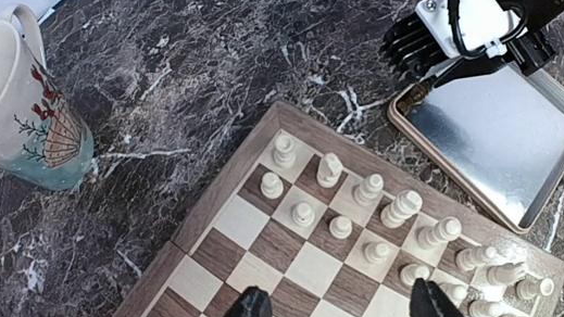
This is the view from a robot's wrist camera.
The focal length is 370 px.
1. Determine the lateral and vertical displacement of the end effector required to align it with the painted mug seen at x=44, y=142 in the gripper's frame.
The gripper should go 8.3 in to the left and 1.0 in down.
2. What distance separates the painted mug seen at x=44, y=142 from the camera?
Looks like 8.3 in.
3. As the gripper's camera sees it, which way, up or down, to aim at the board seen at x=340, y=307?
Down, toward the board seen at x=340, y=307.
